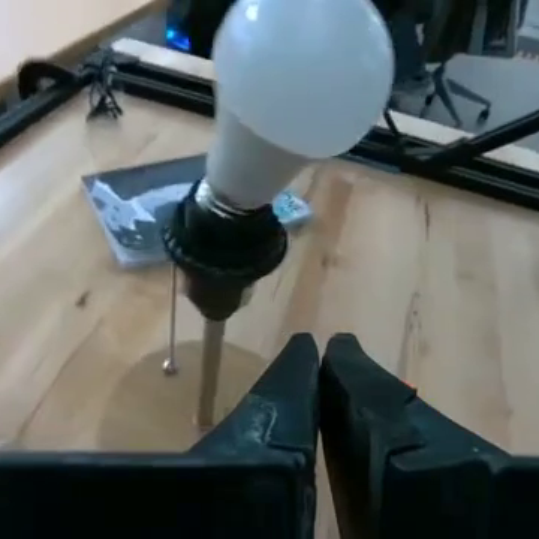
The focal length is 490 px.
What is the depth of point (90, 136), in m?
0.607
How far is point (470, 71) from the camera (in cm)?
284.8
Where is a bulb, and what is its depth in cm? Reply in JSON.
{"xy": [300, 50], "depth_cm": 14.0}
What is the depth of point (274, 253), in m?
0.202
